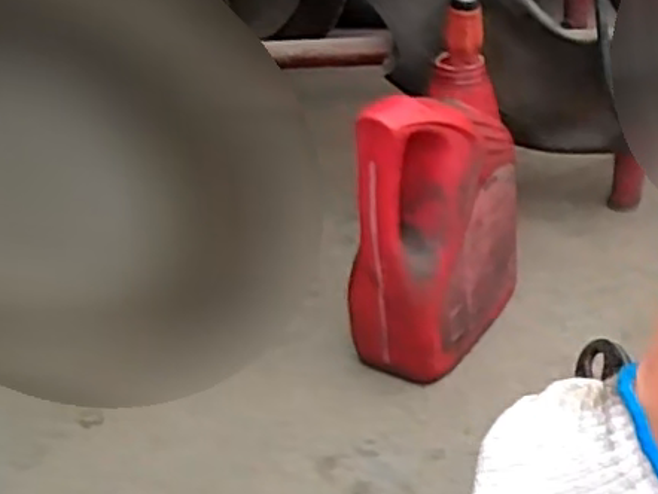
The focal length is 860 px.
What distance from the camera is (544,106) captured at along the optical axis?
0.99 meters

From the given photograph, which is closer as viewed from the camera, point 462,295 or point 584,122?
point 462,295

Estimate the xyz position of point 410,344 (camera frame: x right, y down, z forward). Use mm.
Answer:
(81, 96, 840)

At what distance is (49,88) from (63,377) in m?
0.35

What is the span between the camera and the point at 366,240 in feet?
2.60

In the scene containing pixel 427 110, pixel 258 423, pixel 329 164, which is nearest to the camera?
pixel 427 110

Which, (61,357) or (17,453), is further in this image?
(61,357)

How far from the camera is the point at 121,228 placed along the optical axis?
36.32 inches

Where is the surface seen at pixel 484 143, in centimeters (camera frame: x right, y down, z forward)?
(15.1, -10.0, 81.4)

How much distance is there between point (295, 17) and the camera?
5.540 ft

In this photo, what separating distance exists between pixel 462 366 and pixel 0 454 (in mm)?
446

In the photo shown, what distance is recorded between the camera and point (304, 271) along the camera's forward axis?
3.387 feet

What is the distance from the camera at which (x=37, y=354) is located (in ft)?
3.28

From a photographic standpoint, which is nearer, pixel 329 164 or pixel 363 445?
pixel 363 445

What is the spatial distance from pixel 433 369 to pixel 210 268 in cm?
27.3

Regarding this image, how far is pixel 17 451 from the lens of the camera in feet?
2.84

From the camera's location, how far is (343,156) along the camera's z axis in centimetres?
135.7

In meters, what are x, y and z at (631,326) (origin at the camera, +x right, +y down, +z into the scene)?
(0.340, 0.090, 0.922)

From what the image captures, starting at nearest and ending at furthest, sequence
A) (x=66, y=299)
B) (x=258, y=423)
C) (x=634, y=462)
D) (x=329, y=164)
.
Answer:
(x=634, y=462) < (x=258, y=423) < (x=66, y=299) < (x=329, y=164)

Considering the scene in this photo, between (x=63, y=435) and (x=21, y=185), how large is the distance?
24.7cm

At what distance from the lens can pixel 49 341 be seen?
0.97 m

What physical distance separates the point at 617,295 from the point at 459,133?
324 mm

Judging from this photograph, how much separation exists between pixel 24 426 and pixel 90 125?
0.31 metres
